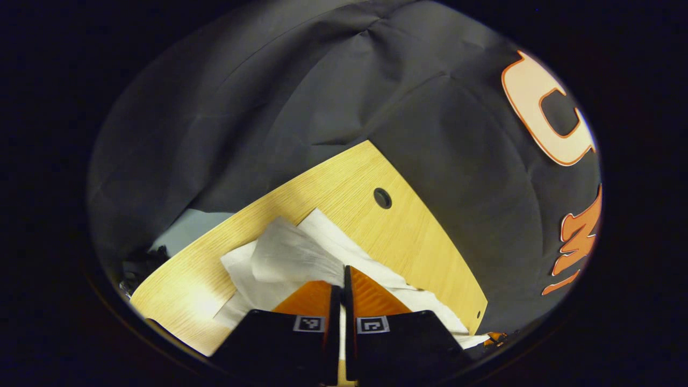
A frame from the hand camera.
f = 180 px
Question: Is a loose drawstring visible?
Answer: no

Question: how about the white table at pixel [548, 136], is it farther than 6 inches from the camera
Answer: I don't see any white table in this image.

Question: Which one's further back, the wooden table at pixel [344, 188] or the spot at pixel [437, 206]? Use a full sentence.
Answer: Seen from the camera, of the wooden table at pixel [344, 188] and the spot at pixel [437, 206] the further one is the spot at pixel [437, 206].

